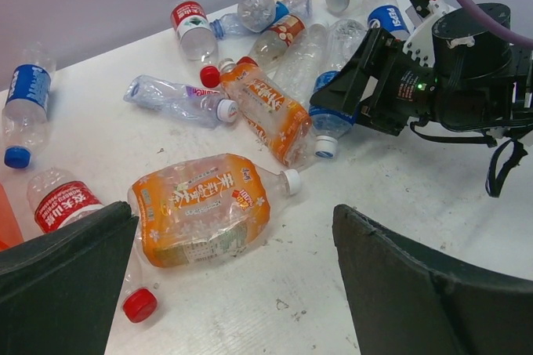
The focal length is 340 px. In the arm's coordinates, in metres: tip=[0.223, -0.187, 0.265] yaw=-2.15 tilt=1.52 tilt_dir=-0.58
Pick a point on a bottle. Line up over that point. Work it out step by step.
Bottle: at (206, 202)
Where the gripper would land: (244, 331)
Gap right in the picture ≈ -0.040 m
Gap up in the picture ≈ 0.118 m
Picture right, in the arm's axes = (cos(yaw), sin(yaw)) = (cos(-2.15), sin(-2.15)) = (-0.547, -0.837)
Picture up, in the arm's axes = (-sin(yaw), cos(yaw)) = (0.837, -0.547)
Move = gap right × picture right + gap up × picture up = -0.040 × (-0.547, -0.837) + 0.118 × (0.837, -0.547) = (0.121, -0.031) m
Goal = tip + move = (0.223, -0.187) + (0.121, -0.031) = (0.344, -0.218) m
Distance to move = √(0.121² + (-0.031)²) = 0.125 m
Lined up to begin with (within 0.02 m)? 0.125 ≥ 0.02, so no
